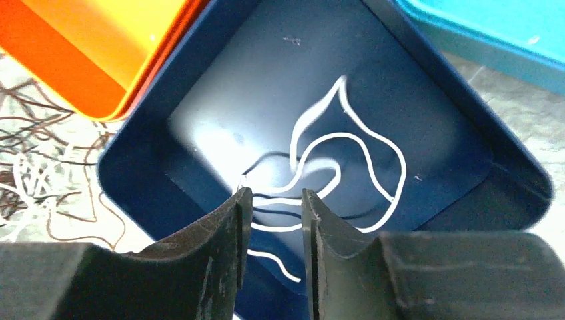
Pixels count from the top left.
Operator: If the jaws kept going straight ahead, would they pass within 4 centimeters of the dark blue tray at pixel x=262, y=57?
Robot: Yes.
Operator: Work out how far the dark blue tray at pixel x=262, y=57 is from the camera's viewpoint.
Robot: 18.9 centimeters.
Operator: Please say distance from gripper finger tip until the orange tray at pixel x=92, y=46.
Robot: 17.7 centimeters.
